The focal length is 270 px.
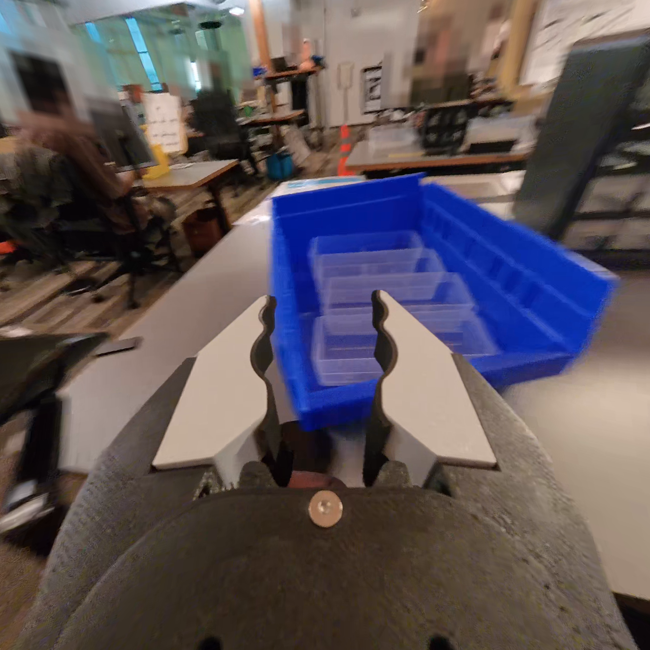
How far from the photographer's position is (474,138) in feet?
5.725

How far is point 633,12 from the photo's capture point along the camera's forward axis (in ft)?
1.451

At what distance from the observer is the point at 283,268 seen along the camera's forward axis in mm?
280

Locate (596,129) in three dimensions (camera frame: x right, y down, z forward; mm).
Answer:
(262, -189, 264)

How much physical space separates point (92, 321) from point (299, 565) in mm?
2449

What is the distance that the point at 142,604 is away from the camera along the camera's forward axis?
4.0 cm

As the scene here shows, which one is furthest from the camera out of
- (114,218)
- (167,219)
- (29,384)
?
(167,219)

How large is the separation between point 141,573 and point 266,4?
24.856 ft

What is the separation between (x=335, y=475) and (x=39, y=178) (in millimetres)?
1969

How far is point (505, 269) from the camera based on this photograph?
0.812 ft

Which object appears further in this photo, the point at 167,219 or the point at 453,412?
the point at 167,219

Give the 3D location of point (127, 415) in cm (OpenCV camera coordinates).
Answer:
(-18.3, 8.4, 25.2)

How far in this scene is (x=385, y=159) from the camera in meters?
1.683

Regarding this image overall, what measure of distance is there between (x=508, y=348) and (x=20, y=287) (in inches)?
138.85

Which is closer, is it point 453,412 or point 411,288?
point 453,412

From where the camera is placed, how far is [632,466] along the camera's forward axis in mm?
183

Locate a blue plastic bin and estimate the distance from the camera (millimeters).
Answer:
(527,281), 225 millimeters

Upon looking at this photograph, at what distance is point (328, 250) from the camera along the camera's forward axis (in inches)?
15.61
